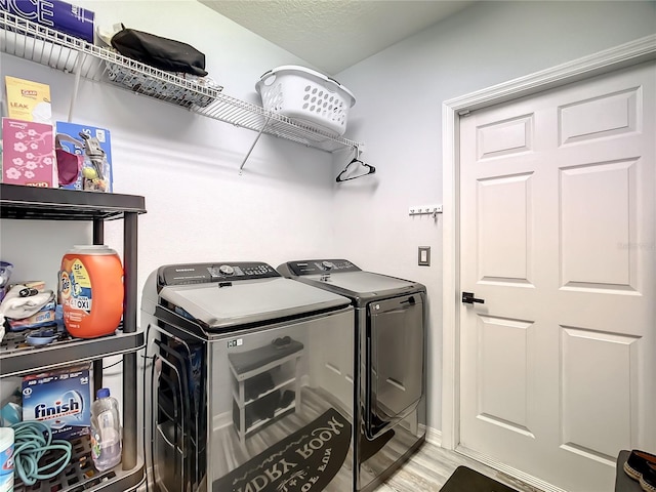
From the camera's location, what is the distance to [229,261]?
184 cm

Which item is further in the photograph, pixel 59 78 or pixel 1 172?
pixel 59 78

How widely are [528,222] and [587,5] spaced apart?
1.09 meters

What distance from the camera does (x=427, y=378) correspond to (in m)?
2.06

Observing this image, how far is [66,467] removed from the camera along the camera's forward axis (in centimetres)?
101

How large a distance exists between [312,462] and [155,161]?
1.63 meters

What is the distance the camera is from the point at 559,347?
1.66m

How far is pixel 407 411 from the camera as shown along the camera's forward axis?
6.05 feet

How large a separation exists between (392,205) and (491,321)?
986mm

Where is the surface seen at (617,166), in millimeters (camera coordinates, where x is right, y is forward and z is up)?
(1400, 1505, 384)

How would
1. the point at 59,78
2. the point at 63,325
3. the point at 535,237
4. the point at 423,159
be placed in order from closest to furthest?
1. the point at 63,325
2. the point at 59,78
3. the point at 535,237
4. the point at 423,159

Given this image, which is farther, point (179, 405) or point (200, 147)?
point (200, 147)

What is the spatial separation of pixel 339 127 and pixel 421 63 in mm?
718

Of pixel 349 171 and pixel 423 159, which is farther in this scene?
pixel 349 171

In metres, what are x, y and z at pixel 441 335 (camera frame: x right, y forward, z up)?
(0.73, 2.01, -0.58)

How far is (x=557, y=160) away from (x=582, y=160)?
11 cm

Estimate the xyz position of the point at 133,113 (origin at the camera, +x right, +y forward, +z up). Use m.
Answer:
(-0.98, 1.57, 0.67)

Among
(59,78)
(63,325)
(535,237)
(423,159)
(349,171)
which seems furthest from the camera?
(349,171)

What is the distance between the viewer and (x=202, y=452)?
1030mm

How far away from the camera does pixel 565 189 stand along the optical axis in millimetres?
1645

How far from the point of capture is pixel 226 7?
73.0 inches

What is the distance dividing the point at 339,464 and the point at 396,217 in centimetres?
151

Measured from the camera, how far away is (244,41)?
2025 mm
